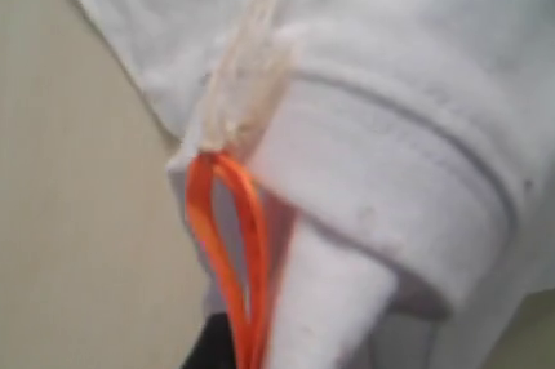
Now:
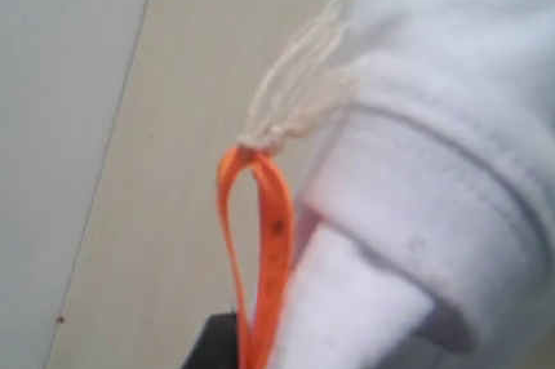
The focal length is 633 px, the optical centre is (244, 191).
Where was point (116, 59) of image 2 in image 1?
out of view
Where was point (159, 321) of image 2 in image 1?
out of view
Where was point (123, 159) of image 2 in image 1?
out of view
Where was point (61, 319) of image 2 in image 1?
out of view
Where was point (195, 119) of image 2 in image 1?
out of view
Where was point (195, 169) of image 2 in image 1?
out of view
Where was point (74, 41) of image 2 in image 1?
out of view
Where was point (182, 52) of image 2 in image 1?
out of view
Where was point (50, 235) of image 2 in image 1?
out of view
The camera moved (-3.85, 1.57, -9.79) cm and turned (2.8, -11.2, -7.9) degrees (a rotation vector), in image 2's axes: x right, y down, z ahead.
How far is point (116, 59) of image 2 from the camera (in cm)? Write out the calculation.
Match in image 1: out of view, so can't triangulate
Depth by eye ≈ 52.3 cm
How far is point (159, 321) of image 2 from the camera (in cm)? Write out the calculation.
Match in image 1: out of view, so can't triangulate
Depth by eye ≈ 51.7 cm
